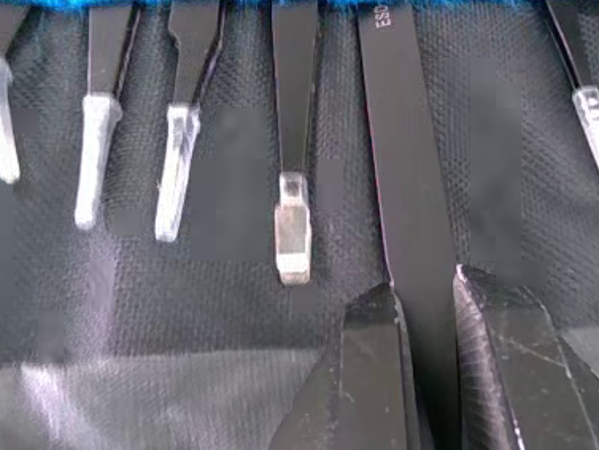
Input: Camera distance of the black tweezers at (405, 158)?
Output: approx. 4.4 inches
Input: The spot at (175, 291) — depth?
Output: approx. 4.2 inches
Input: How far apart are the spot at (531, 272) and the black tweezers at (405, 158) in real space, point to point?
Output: approx. 1.2 inches
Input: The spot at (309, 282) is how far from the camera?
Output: approx. 4.2 inches
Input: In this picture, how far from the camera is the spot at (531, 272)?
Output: approx. 4.3 inches
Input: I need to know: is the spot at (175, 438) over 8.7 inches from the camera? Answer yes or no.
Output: no
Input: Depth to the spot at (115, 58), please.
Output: approx. 4.8 inches
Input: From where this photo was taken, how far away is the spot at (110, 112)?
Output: approx. 4.7 inches
